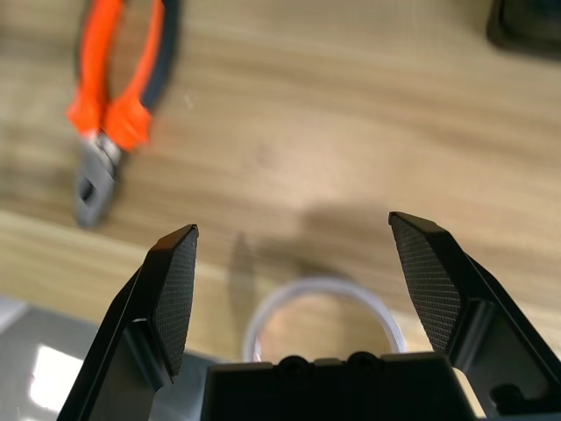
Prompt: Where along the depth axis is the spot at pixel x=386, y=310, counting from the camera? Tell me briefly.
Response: 8.0 inches.

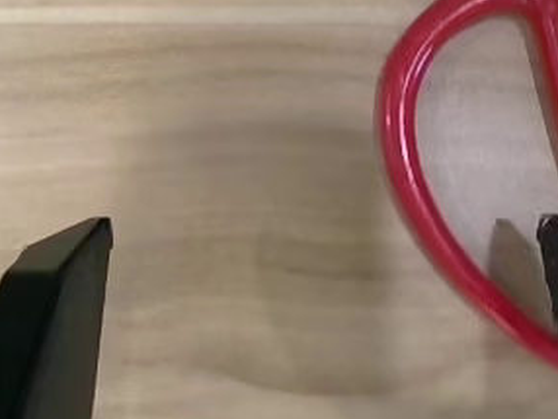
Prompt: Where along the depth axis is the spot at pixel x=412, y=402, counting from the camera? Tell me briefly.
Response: 5.9 inches.

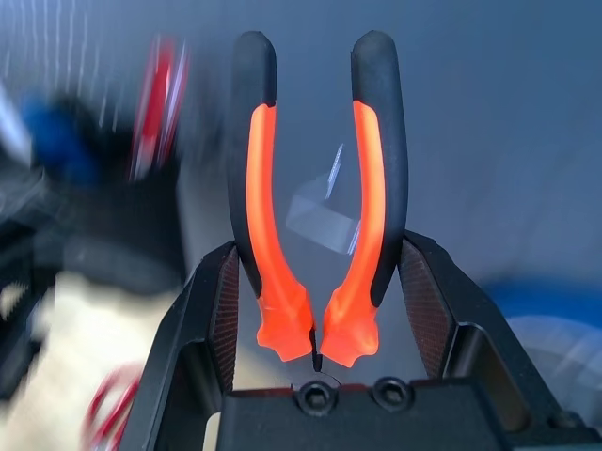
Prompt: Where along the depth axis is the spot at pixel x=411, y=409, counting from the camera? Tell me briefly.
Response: 2.7 inches.

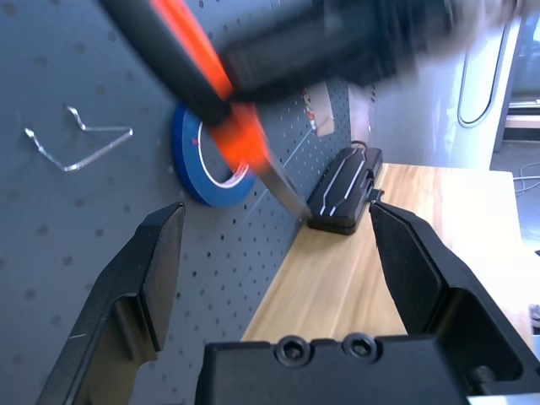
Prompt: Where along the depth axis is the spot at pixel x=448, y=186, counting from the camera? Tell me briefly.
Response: 21.4 inches.

